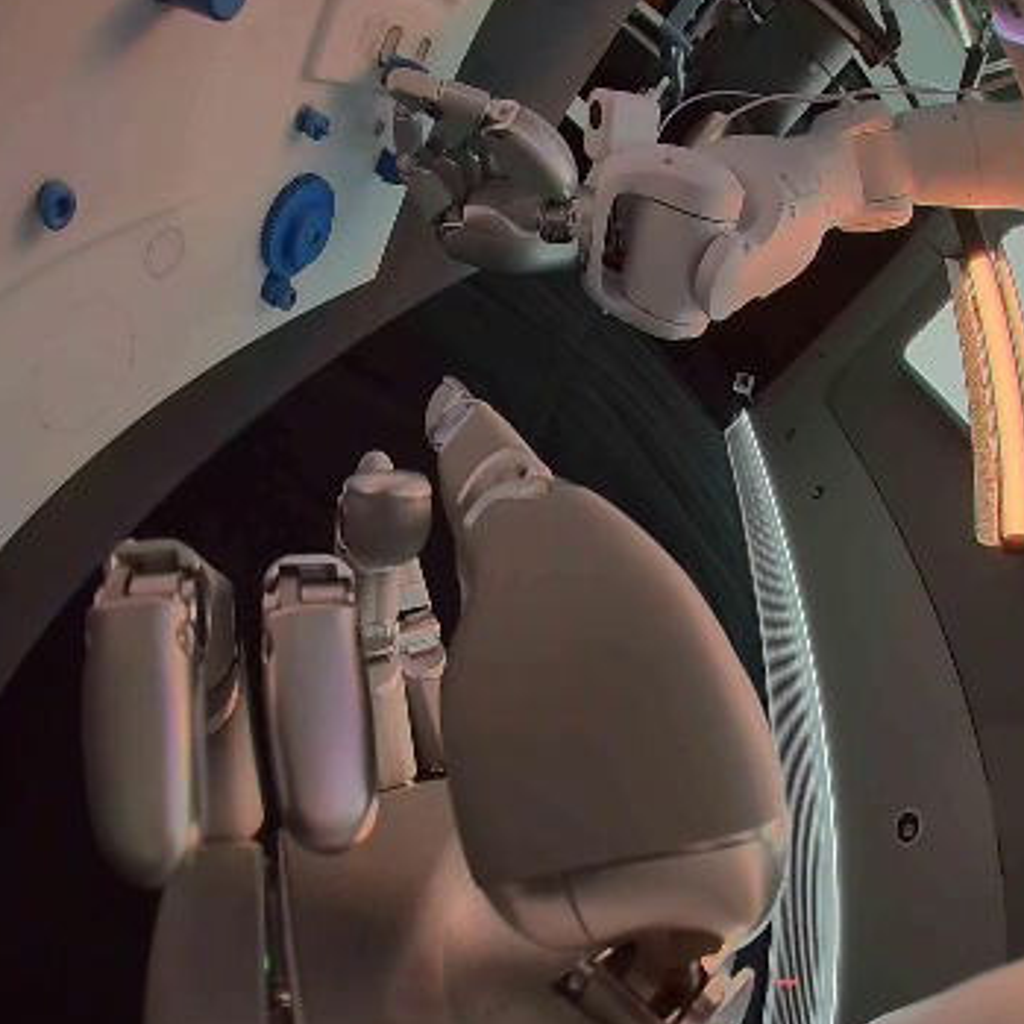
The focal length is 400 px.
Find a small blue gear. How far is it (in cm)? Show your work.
Pixel: (297, 230)
Edge pixels: (281, 277), (314, 177)
Size in pixels = √((314 - 281)² + (277 - 177)²) = 105 px
Real size ≈ 5.9 cm
Depth = focal length · real size / size in pixels = 400 · 5.9 / 105 = 22.5 cm
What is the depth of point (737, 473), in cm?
236.4
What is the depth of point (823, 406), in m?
1.937
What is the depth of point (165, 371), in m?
0.192
